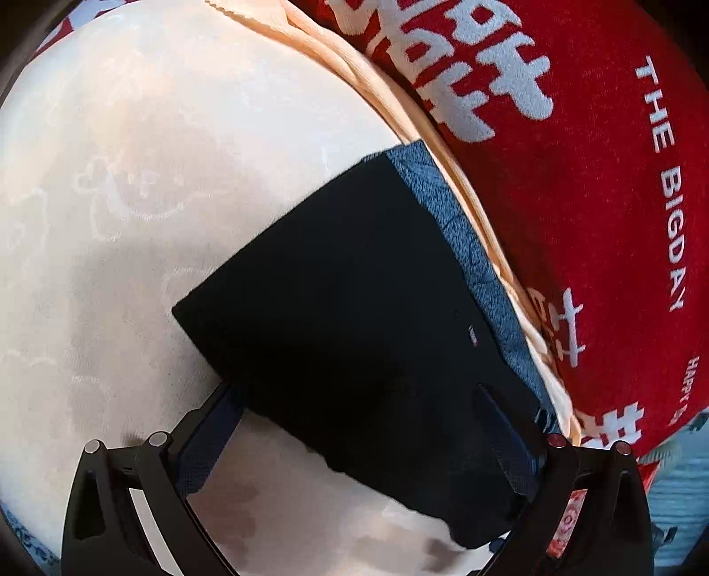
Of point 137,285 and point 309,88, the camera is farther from point 309,88.
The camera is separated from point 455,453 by 0.18 metres.
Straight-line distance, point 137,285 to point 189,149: 0.07 metres.
